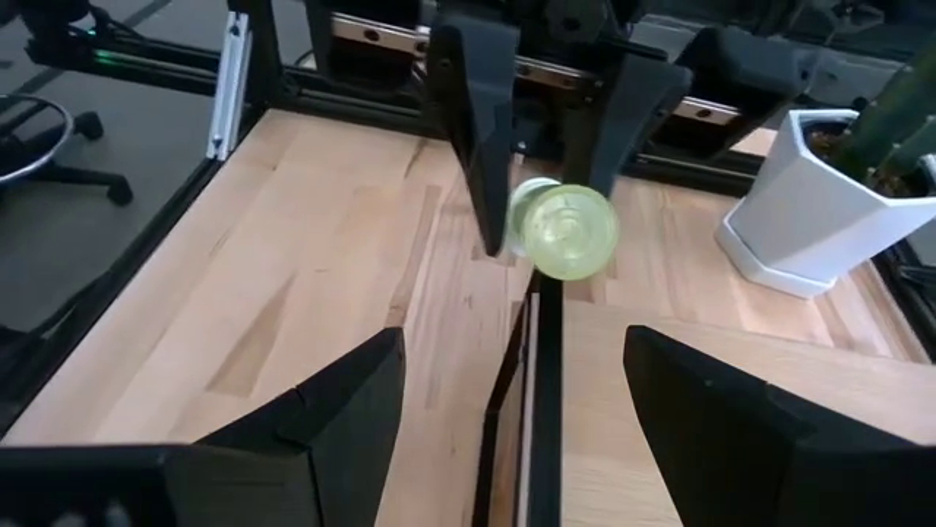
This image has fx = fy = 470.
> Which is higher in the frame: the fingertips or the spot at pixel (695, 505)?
the fingertips
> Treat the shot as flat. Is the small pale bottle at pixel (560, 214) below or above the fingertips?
above
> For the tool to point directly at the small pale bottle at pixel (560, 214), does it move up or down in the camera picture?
up
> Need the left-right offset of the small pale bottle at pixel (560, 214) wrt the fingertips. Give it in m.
right 0.008
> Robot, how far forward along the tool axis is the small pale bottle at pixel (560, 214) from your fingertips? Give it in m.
0.005
